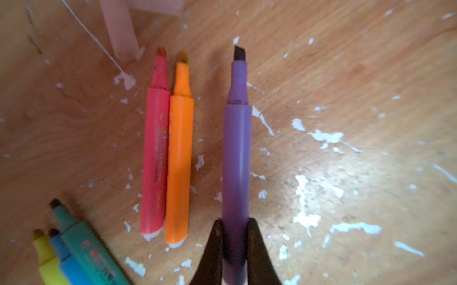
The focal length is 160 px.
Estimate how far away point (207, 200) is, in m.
0.120
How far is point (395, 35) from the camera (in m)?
0.096
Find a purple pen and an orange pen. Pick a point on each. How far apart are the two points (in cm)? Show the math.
Purple pen: pixel (232, 233), depth ≈ 7.7 cm
Orange pen: pixel (181, 102), depth ≈ 10.2 cm
Difference in the image plane ≈ 7.2 cm
Depth difference = 10.2 − 7.7 = 2.5 cm
Straight-line distance = √(difference in the image plane² + depth difference²) = √(7.2² + 2.5²) = 7.6 cm
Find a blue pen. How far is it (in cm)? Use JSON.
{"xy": [72, 269], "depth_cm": 12.7}
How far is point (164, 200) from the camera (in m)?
0.117
